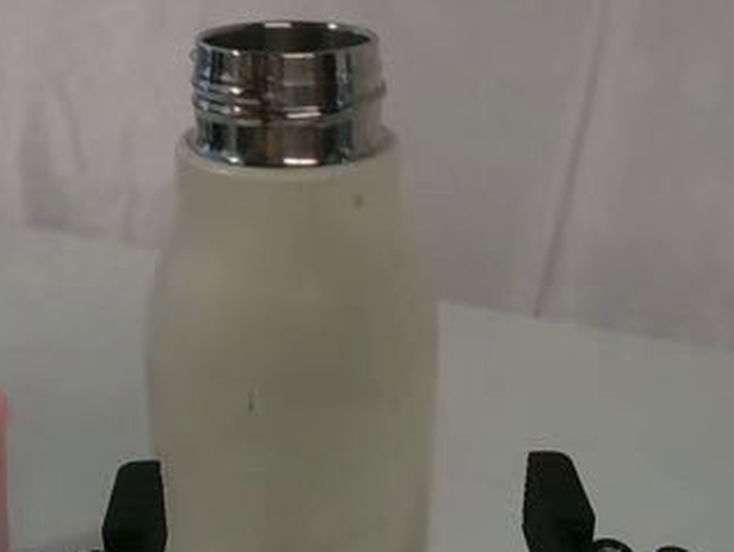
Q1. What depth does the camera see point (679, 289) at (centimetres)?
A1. 58.6 centimetres.

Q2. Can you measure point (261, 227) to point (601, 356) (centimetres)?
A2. 37.9 centimetres.

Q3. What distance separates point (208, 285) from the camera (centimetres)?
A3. 18.1 centimetres.

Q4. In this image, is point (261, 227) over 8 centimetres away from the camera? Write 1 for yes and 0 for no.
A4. 1

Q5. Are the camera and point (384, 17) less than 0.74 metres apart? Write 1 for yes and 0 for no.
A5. 1

